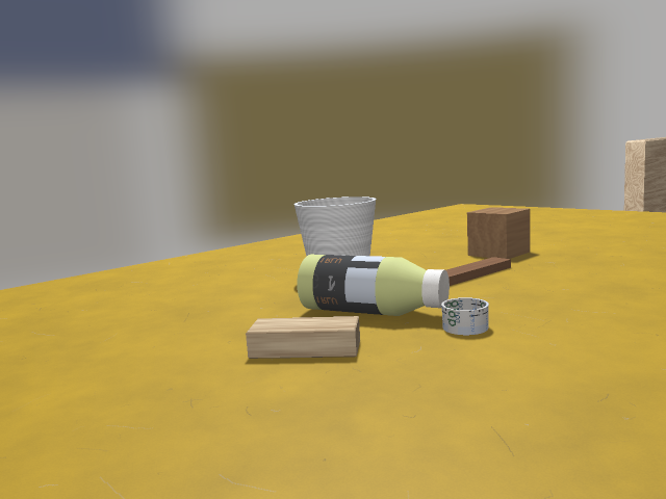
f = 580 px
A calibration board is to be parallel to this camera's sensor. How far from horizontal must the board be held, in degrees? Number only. 80
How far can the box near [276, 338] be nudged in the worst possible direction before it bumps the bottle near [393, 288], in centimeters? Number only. 4
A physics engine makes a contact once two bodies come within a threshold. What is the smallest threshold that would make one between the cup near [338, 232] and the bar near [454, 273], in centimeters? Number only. 7
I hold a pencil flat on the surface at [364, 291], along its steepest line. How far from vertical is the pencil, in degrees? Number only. 2
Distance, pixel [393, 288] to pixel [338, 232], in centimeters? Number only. 14
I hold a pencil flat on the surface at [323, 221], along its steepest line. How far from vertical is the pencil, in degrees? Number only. 9
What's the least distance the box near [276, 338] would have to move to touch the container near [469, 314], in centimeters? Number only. 6
